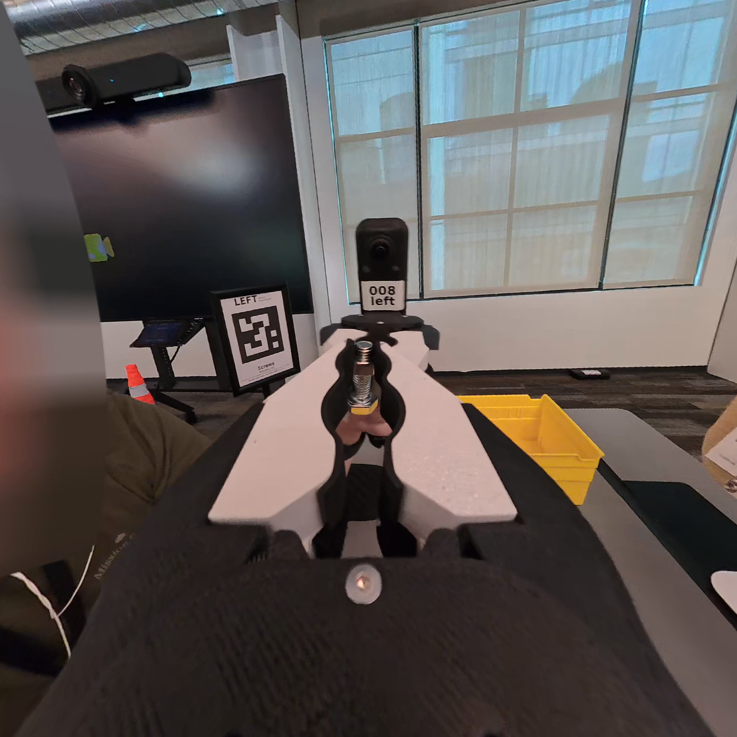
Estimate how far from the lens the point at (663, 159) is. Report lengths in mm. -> 2381 mm
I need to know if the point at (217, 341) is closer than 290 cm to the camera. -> Yes
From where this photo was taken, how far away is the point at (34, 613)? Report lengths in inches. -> 10.9 in
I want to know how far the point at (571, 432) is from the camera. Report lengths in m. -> 0.523 m
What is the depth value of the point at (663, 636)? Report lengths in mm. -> 319 mm
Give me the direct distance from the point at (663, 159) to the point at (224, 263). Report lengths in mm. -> 3291 mm
